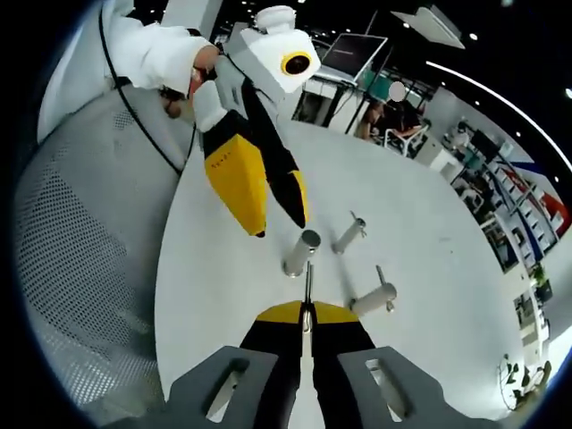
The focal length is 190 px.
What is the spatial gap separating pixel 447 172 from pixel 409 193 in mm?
3665

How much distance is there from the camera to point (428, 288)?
258 millimetres

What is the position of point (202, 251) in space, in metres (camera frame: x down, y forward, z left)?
(0.036, 0.190, 0.105)

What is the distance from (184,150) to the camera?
0.911 ft

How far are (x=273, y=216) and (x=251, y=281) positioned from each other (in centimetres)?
9.8

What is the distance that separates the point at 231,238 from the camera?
0.21 metres

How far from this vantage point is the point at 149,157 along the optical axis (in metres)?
0.19

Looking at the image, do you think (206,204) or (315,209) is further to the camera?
(315,209)

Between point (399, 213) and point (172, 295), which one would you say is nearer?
point (172, 295)

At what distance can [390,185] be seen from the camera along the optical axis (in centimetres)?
44.6

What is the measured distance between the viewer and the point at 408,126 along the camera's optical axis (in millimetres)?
1691

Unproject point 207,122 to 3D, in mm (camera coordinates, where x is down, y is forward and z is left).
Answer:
(-50, 82, 47)

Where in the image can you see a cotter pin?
(308, 282)

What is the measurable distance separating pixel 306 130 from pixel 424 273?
457 millimetres

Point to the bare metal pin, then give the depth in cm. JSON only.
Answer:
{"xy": [301, 254], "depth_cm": 17.5}

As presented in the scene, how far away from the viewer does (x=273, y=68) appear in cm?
11.6

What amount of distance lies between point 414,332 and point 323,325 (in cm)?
22.4

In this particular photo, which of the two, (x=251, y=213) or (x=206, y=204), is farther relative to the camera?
(x=206, y=204)

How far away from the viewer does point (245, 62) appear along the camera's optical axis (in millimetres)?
101
